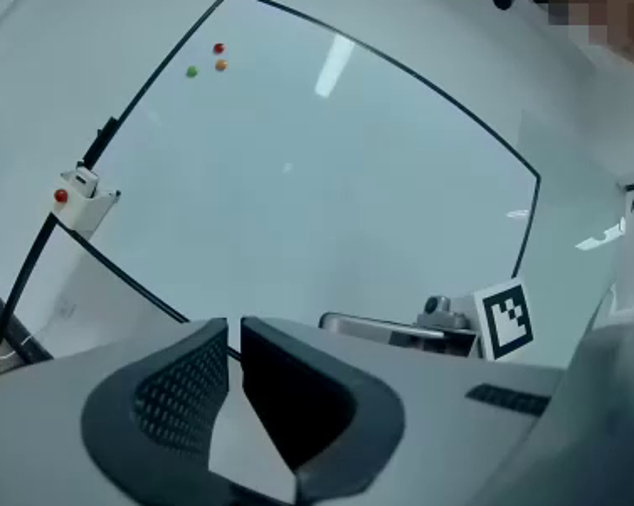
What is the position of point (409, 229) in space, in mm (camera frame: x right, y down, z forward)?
(228, -52, 645)

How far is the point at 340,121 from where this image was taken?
0.597m

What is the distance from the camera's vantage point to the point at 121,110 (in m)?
0.460

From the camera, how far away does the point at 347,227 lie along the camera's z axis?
610 millimetres

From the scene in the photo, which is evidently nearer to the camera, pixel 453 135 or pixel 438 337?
pixel 438 337

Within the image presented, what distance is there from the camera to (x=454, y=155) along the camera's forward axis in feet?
2.203

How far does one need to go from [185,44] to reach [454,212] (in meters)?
0.874

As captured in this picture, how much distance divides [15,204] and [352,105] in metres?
1.029

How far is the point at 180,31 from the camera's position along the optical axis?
18.81 inches

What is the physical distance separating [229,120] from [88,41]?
61.2 centimetres

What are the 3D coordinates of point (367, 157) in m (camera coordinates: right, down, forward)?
(0.132, -0.229, 0.614)

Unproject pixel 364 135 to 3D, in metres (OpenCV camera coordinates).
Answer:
(0.130, -0.286, 0.610)

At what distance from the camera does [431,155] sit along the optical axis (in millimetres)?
653

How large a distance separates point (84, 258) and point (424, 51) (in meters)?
1.162

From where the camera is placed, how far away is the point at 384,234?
63.0 cm

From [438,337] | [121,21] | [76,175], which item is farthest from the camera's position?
[121,21]

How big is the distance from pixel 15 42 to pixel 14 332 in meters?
1.507

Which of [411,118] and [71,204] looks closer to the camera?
[71,204]

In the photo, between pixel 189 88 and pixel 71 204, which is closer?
pixel 71 204

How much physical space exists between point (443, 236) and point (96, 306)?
904mm

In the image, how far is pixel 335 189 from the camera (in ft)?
1.967

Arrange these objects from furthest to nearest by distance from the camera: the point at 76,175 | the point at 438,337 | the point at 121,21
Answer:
the point at 121,21 > the point at 76,175 > the point at 438,337

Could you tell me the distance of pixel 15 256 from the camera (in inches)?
16.01
